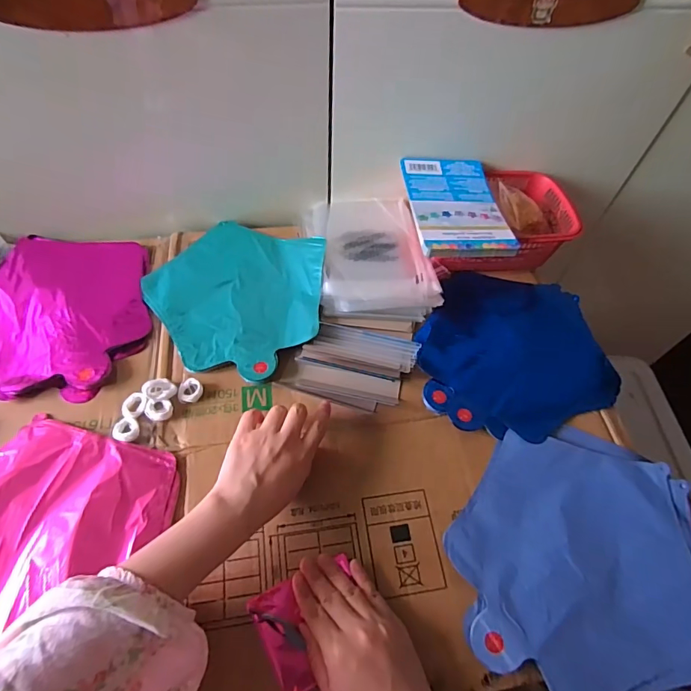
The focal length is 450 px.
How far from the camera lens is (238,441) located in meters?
0.42

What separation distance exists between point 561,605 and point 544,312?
0.35m

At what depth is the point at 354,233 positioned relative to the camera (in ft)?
2.11

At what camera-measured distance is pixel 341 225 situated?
0.66 metres

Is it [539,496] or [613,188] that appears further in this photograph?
[613,188]

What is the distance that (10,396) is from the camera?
1.612 ft

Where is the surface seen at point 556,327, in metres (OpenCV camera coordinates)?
(0.276, -0.023, 0.585)

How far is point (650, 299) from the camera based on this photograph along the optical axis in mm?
1358

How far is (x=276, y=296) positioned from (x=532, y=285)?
36.0 centimetres

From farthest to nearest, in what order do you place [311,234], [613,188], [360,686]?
[613,188] > [311,234] > [360,686]

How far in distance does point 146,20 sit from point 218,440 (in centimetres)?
43.6

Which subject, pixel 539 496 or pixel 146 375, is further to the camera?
pixel 146 375

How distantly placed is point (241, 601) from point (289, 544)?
0.204 feet

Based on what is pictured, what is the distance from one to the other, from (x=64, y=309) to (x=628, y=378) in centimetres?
116.1

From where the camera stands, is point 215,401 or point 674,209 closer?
point 215,401

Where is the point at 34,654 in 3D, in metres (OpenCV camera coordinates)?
(-0.189, 0.188, 0.272)

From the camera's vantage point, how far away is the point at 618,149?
67.2 centimetres

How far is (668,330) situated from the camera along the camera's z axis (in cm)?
131.4

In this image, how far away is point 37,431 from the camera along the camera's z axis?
0.47 metres

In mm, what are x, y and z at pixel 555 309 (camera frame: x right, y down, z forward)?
(284, -48, 604)

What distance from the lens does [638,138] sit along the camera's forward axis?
651mm

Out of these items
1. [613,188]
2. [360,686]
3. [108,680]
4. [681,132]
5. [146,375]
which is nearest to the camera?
[108,680]

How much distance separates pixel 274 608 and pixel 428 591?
0.466 ft
